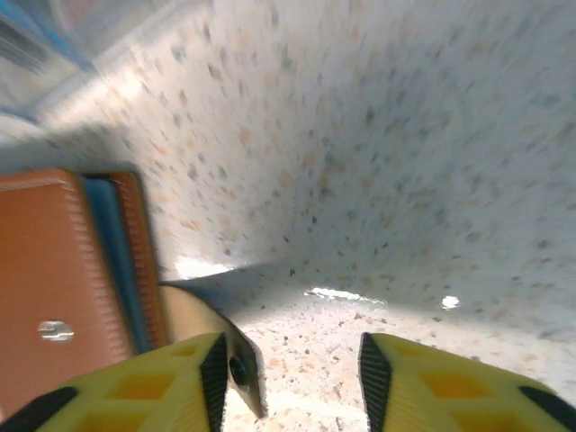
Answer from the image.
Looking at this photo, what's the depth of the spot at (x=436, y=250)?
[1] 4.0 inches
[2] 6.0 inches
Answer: [1]
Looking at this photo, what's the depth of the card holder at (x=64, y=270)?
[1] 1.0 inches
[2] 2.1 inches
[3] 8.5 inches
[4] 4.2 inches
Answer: [4]
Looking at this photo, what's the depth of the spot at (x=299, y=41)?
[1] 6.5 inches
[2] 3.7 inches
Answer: [2]
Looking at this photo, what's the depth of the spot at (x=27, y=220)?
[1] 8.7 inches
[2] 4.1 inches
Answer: [2]
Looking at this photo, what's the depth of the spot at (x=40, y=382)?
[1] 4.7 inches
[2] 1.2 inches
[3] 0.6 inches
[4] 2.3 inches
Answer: [1]
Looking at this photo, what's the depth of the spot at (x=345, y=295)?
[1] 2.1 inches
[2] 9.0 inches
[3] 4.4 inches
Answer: [3]
